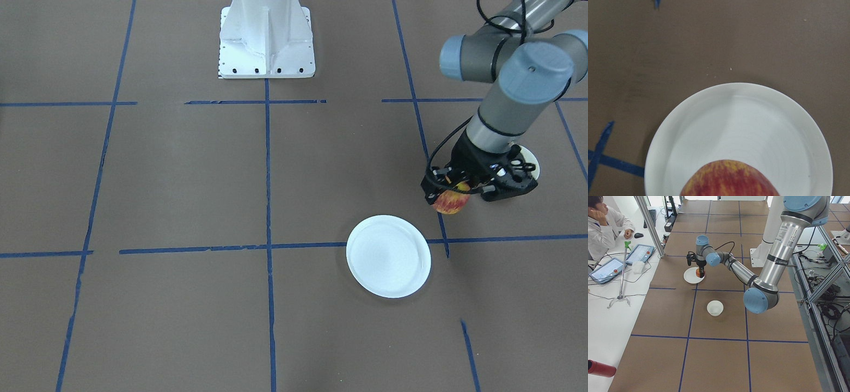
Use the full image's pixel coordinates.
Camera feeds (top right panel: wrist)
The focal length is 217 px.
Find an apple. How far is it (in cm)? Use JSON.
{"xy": [729, 183], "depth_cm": 14.5}
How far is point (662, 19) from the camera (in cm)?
24.4
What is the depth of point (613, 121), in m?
0.231
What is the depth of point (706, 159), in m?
0.229
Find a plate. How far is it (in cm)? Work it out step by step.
Location: (750, 121)
Opposite edges: (650, 143), (826, 143)
Apparent size = 826 − 650 = 176 px
Actual size ≈ 18.5 cm
Depth = focal length × actual size / apparent size = 217 × 18.5 / 176 = 22.8 cm
